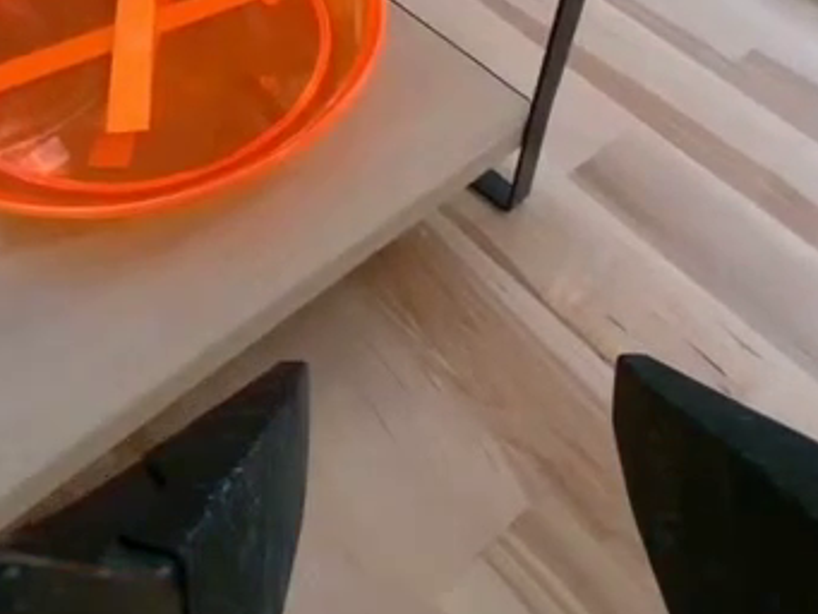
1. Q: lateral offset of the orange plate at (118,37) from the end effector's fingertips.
3.8in left
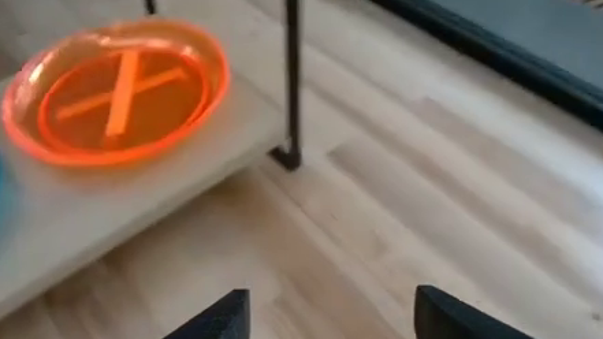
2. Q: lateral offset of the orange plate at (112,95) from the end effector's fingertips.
5.6in left
